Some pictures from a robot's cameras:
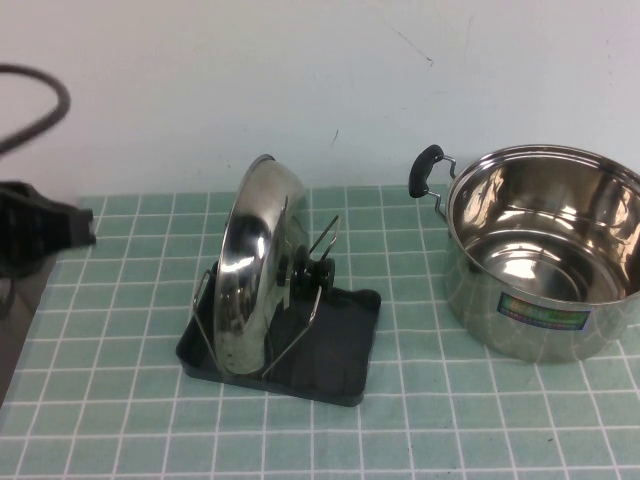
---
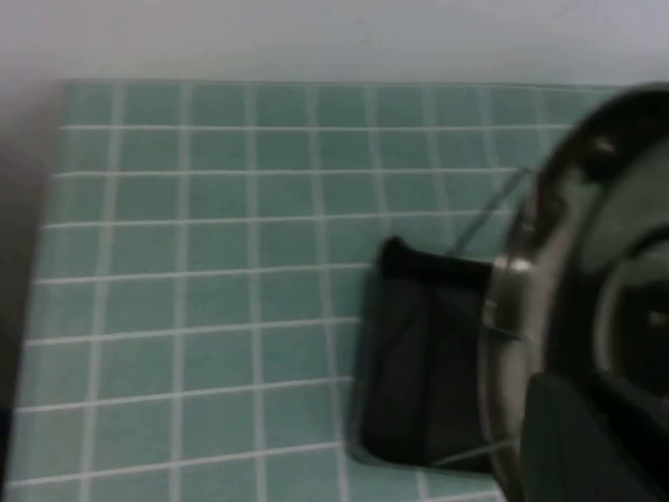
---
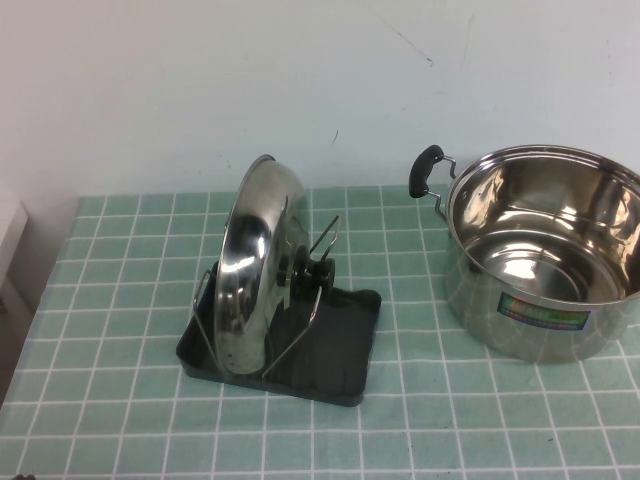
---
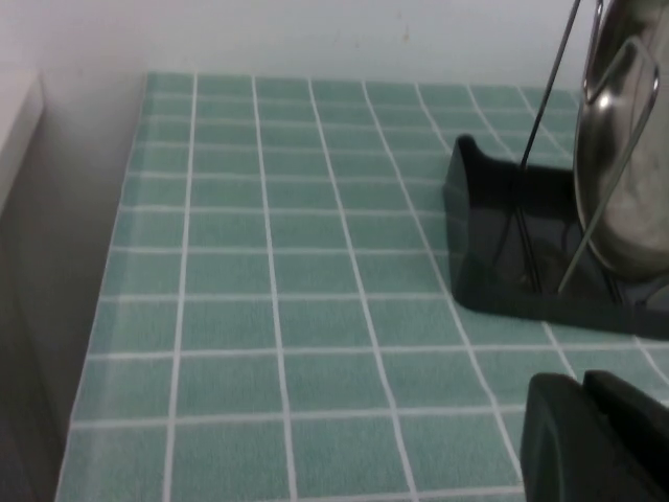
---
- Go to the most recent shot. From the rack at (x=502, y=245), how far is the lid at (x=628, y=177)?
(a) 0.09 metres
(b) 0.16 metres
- (a)
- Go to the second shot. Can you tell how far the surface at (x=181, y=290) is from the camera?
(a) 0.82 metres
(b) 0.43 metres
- (b)
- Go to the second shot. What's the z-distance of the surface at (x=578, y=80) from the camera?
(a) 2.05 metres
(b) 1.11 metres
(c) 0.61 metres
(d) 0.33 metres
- (c)
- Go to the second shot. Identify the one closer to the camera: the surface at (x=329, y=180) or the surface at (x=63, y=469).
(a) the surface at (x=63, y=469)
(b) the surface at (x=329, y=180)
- (a)
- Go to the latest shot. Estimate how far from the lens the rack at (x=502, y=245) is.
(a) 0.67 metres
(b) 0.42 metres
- (b)
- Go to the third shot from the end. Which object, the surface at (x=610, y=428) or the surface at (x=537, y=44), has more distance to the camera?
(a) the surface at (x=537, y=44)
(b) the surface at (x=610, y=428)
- (a)
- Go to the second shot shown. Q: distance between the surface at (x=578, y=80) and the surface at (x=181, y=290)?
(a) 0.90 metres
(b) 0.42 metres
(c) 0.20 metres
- (b)
